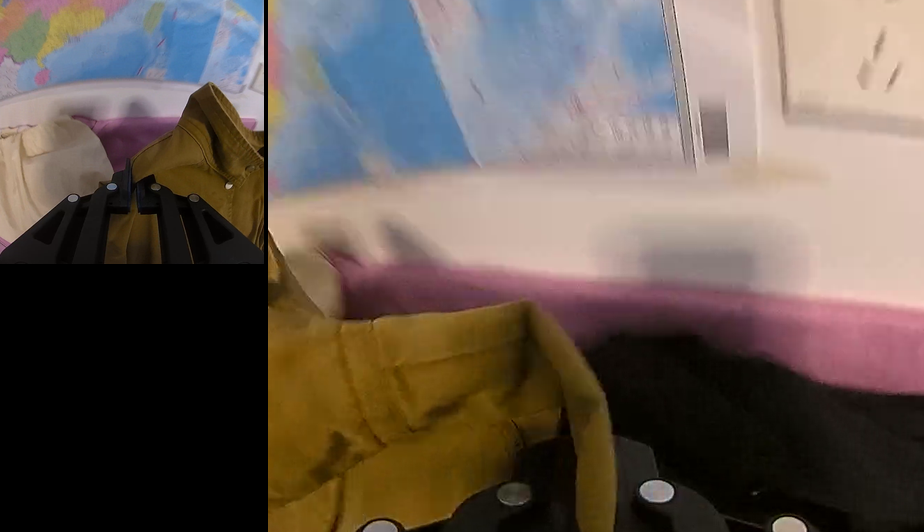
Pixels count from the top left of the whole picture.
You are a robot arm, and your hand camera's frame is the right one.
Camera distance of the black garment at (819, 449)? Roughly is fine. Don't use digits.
One hundred sixty-four millimetres.

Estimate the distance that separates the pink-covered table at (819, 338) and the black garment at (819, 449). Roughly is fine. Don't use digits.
Seventy-nine millimetres.

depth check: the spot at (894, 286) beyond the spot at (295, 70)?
No.

